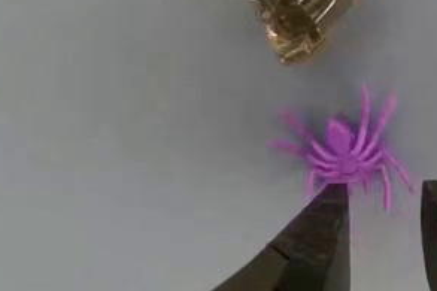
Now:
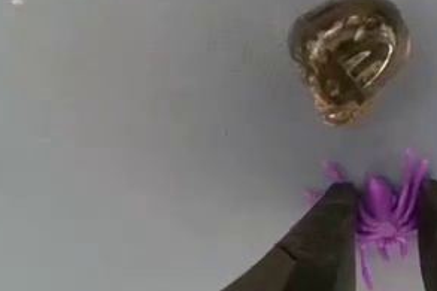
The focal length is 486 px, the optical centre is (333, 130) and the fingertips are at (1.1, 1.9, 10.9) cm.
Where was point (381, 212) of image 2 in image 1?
[340, 149]
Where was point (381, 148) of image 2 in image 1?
[336, 84]
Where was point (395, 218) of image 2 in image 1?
[356, 154]
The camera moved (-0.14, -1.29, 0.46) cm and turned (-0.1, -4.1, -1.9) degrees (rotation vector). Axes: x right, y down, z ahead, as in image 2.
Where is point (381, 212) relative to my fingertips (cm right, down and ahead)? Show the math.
In image 1: (340, 149)
Lens distortion: small
Corrected for the turn = (340, 149) rotated by (0.1, 4.1, 1.9) degrees = (374, 149)
Shift in y = 149 − 212 = -63 px
Pixels from centre = 149 − 130 = 19 px
Depth = (focal length × move down − pixels from centre × move ahead) ÷ shift = (486 × (-1.29) − 19 × 0.46) ÷ (-63) = (-626.94 − 8.74) ÷ (-63) = -635.68 ÷ (-63) = 10.1 cm
Right of the camera = (x − centre x) × depth ÷ focal length = (381 − 333) × 10.1 ÷ 486 = 1.0 cm
Down from the camera = (y − centre y) × depth ÷ focal length = (212 − 130) × 10.1 ÷ 486 = 1.7 cm
Offset = (right, down, depth) − fingertips = (1.0, 1.7, 10.1) − (1.1, 1.9, 10.9) = (-0.1, -0.2, -0.8) cm
Between the fingers? yes
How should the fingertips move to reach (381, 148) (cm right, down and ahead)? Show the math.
In image 1: (336, 84)
Lens distortion: small
Corrected for the turn = (336, 84) rotated by (0.1, 4.1, 1.9) degrees = (372, 84)
Shift in y = 84 − 148 = -64 px
Pixels from centre = 84 − 130 = -46 px
Depth = (focal length × move down − pixels from centre × move ahead) ÷ shift = (486 × (-1.29) − (-46) × 0.46) ÷ (-64) = (-626.94 − (-21.16)) ÷ (-64) = -605.78 ÷ (-64) = 9.5 cm
Right of the camera = (x − centre x) × depth ÷ focal length = (381 − 333) × 9.5 ÷ 486 = 0.9 cm
Down from the camera = (y − centre y) × depth ÷ focal length = (148 − 130) × 9.5 ÷ 486 = 0.4 cm
Offset = (right, down, depth) − fingertips = (0.9, 0.4, 9.5) − (1.1, 1.9, 10.9) = (-0.2, -1.5, -1.4) cm
Between the fingers? no
